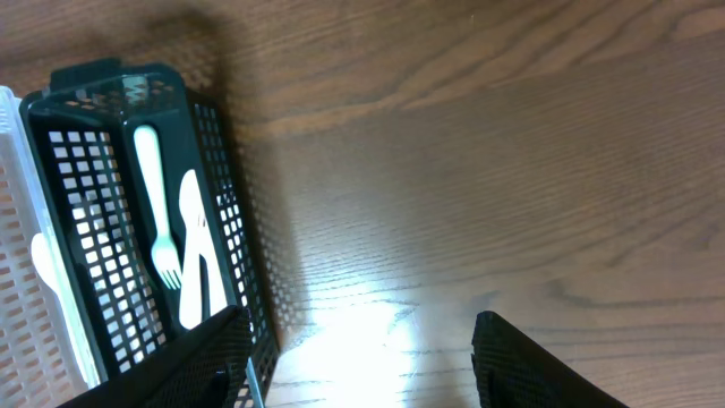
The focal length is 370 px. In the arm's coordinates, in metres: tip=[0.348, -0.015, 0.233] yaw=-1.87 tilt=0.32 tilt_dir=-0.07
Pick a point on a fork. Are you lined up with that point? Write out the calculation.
Fork: pixel (164, 254)
Where the gripper would land: (380, 208)
Gap right in the picture ≈ -0.204 m
Gap up in the picture ≈ -0.045 m
Picture right, in the arm's axes = (cos(yaw), sin(yaw)) = (cos(-1.87), sin(-1.87)) = (-0.295, -0.956)
Picture up, in the arm's axes = (-sin(yaw), cos(yaw)) = (0.956, -0.295)
Move = gap right * picture right + gap up * picture up = -0.204 * (-0.295, -0.956) + (-0.045) * (0.956, -0.295) = (0.017, 0.208) m
New position = tip + move = (0.348, -0.015) + (0.017, 0.208) = (0.365, 0.193) m
Length of the move = sqrt(0.017^2 + 0.208^2) = 0.209 m
Lined up (within 0.02 m)? 0.209 >= 0.02, so no
